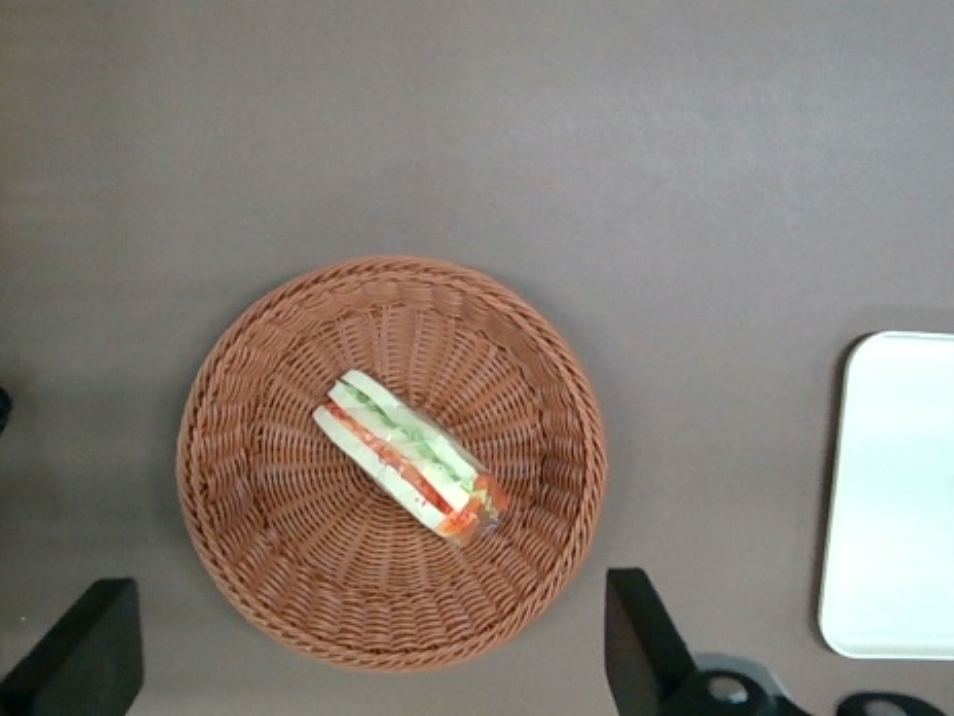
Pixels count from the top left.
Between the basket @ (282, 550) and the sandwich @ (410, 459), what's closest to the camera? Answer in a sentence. The basket @ (282, 550) and the sandwich @ (410, 459) differ in depth, and the closer of them is the sandwich.
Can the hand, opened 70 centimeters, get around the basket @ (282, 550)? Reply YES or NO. YES.
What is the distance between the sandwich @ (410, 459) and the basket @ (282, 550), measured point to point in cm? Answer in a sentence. Going straight from the sandwich @ (410, 459) to the basket @ (282, 550) covers 15.6 centimeters.
